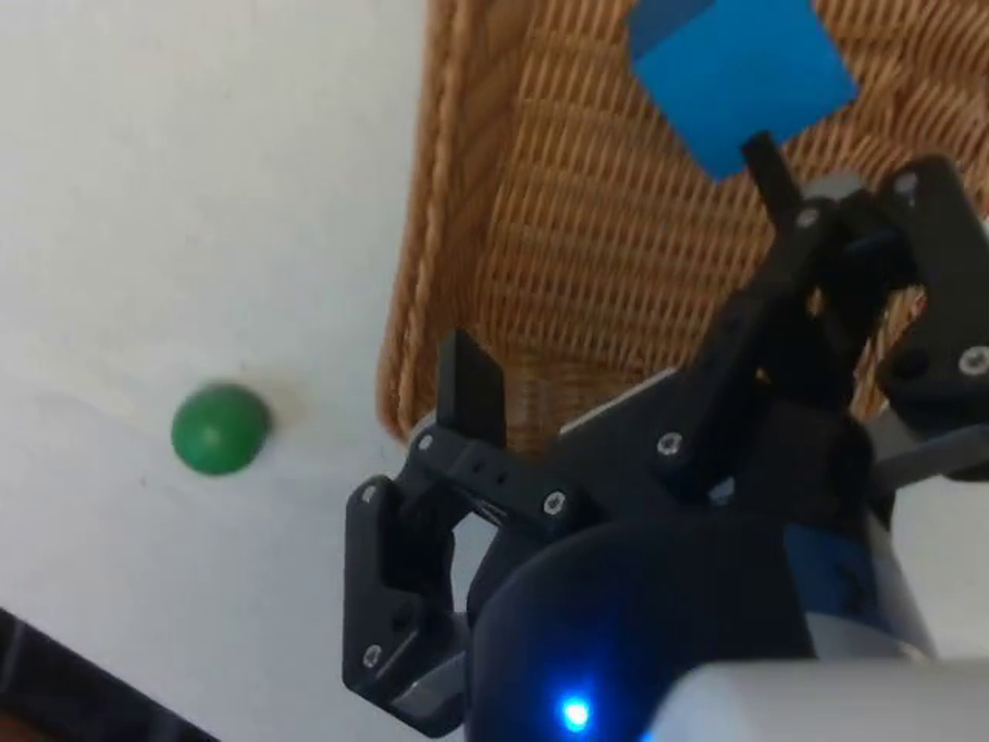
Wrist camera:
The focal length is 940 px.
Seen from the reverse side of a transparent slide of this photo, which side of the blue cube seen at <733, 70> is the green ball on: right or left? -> right
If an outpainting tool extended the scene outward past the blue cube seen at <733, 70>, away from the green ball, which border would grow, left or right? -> right
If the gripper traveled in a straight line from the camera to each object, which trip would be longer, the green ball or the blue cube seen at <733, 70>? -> the green ball
